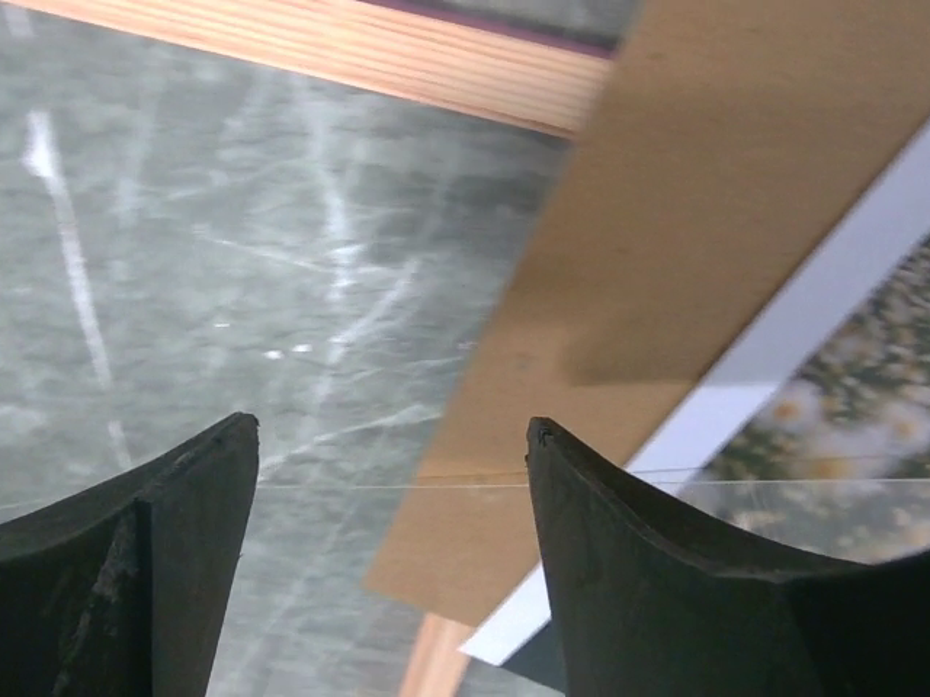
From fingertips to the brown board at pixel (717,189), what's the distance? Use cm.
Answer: 8.9
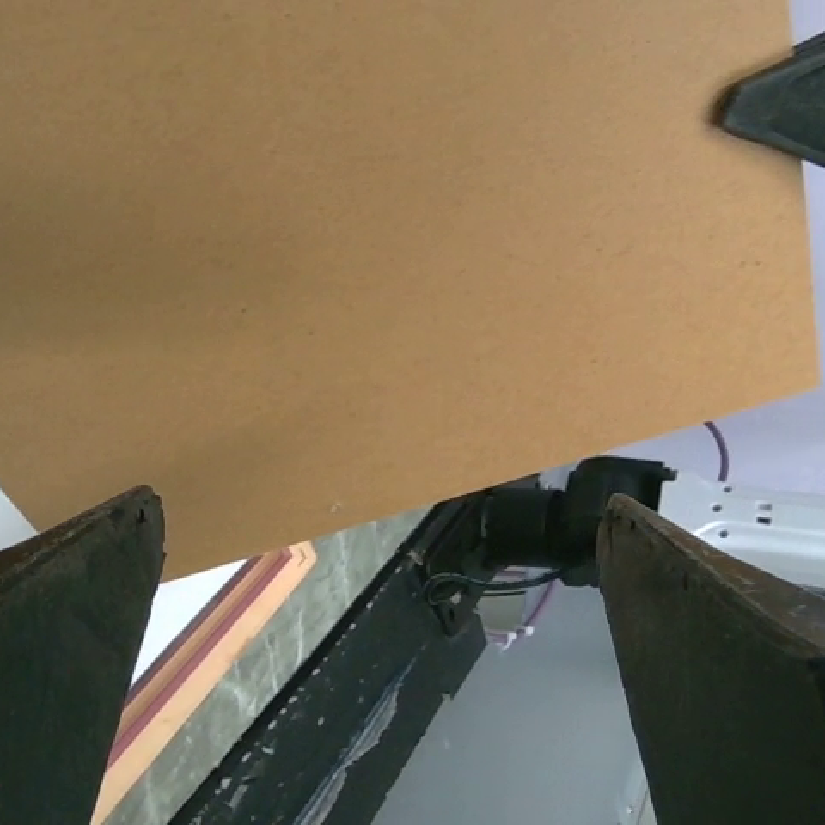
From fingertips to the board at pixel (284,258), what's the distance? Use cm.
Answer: 11.3
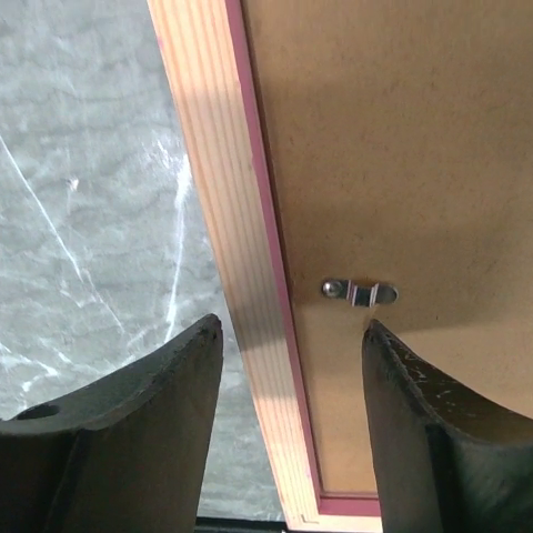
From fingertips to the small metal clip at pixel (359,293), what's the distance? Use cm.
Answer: 2.3
